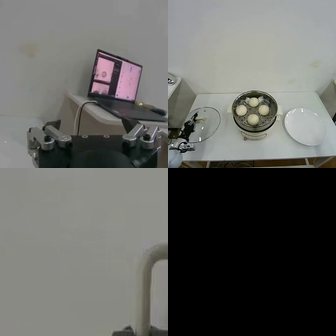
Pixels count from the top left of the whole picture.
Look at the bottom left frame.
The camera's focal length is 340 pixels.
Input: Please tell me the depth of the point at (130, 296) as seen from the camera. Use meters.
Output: 0.558 m.
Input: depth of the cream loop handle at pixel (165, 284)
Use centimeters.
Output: 54.8 cm.
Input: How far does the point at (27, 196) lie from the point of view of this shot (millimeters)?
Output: 576 mm.
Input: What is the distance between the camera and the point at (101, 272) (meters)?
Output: 0.565 m.
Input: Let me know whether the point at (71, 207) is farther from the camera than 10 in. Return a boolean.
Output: True
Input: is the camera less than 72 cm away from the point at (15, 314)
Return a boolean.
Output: True
